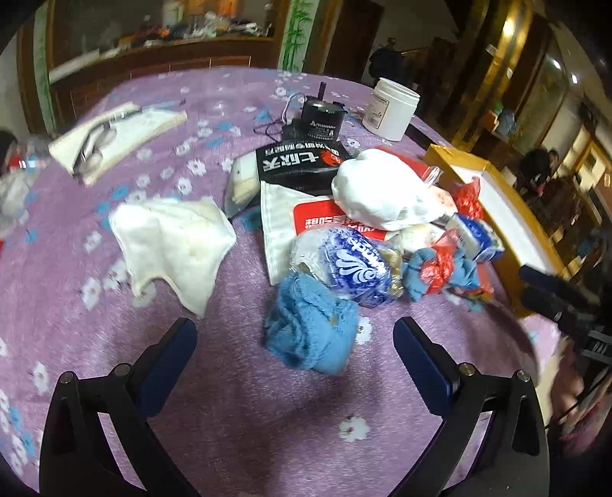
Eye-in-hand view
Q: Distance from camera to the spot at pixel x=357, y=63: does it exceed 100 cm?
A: Yes.
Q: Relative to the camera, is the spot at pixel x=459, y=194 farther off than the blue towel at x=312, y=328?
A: Yes.
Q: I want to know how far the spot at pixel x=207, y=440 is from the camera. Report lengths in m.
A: Roughly 0.089 m from the viewpoint.
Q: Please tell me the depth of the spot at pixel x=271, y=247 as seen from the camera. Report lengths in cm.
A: It's roughly 15.3 cm from the lens.
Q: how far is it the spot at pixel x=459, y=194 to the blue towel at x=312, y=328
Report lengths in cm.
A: 25.4 cm
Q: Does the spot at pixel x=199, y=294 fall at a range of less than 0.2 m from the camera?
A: Yes.
